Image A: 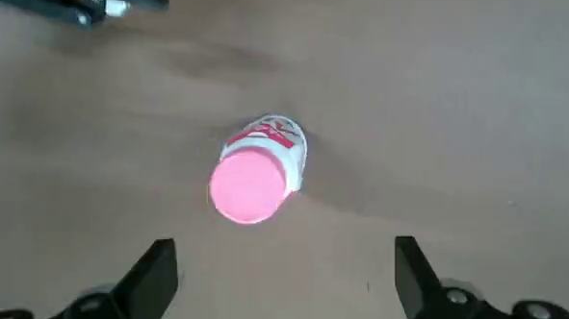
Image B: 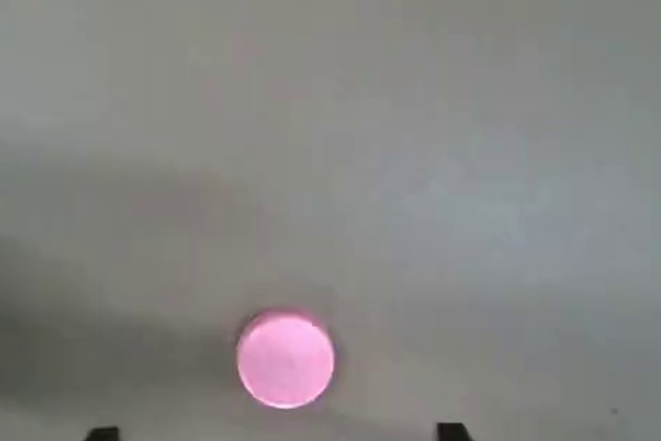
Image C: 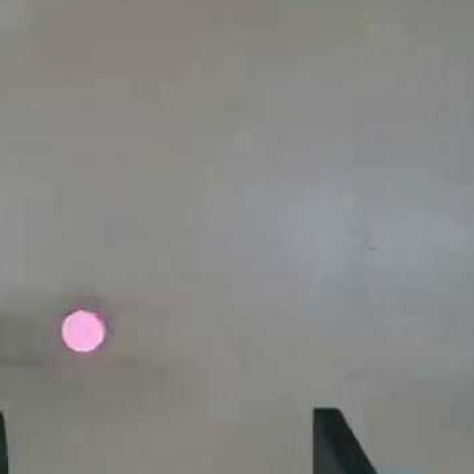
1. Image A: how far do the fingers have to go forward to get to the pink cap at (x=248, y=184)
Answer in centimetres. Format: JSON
{"value_cm": 3.4}
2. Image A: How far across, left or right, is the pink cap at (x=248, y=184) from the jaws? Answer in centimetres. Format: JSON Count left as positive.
{"left_cm": 2.2}
